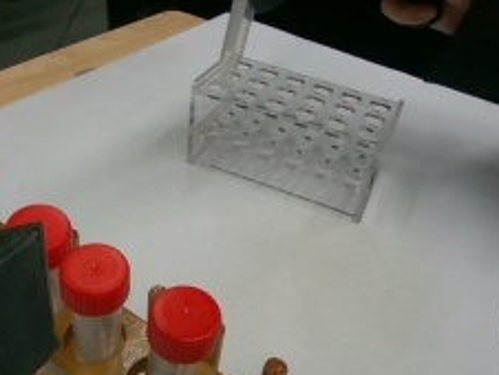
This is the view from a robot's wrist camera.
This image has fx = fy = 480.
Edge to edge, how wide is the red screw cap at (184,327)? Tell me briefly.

The red screw cap at (184,327) measures 0.8 inches across.

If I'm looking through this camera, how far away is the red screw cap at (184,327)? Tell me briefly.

Looking through the camera, the red screw cap at (184,327) is about 5.2 inches away.

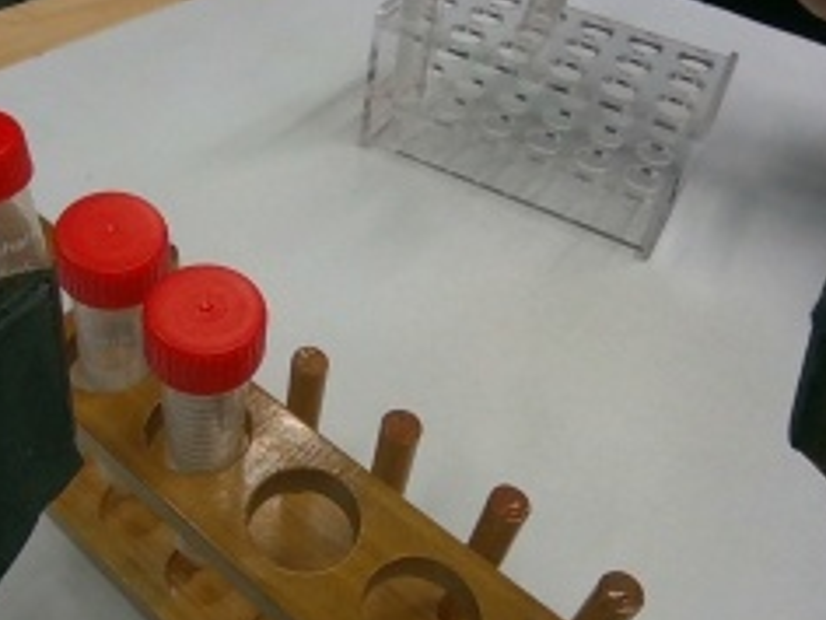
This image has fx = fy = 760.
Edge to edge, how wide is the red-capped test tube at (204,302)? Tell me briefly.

The red-capped test tube at (204,302) measures 0.7 inches across.

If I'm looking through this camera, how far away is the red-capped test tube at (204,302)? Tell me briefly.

Looking through the camera, the red-capped test tube at (204,302) is about 5.1 inches away.

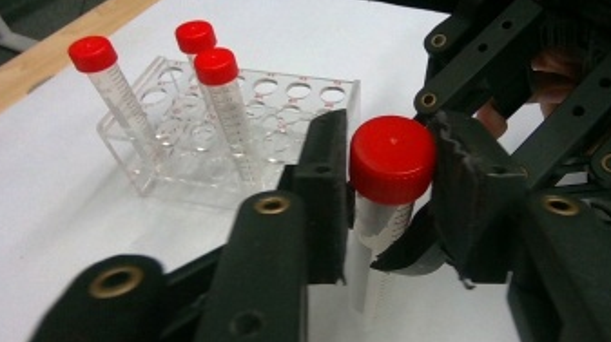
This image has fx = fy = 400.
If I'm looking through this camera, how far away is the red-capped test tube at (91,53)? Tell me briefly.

Looking through the camera, the red-capped test tube at (91,53) is about 8.1 inches away.

